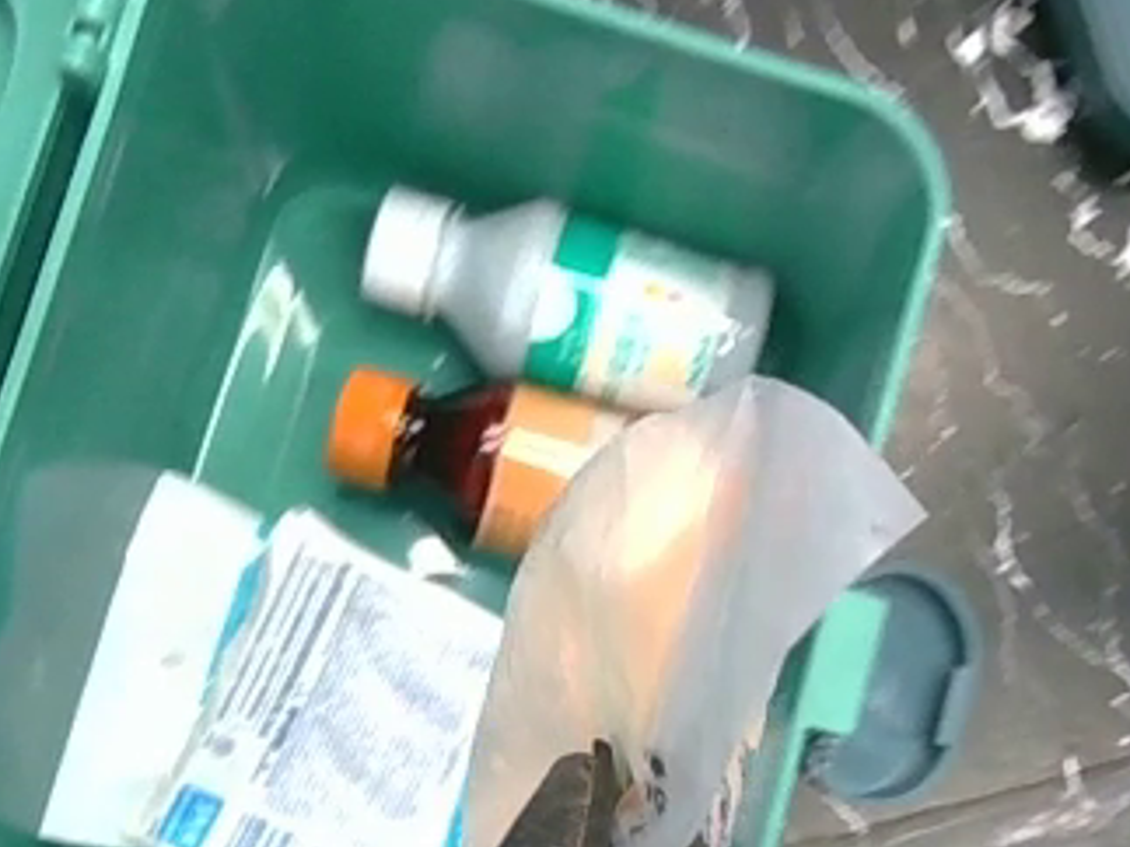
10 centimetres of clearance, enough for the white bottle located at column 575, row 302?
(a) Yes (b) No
a

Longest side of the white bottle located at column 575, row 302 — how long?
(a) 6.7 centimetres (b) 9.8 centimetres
b

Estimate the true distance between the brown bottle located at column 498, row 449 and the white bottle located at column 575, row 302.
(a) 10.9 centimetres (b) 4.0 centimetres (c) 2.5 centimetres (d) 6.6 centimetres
b

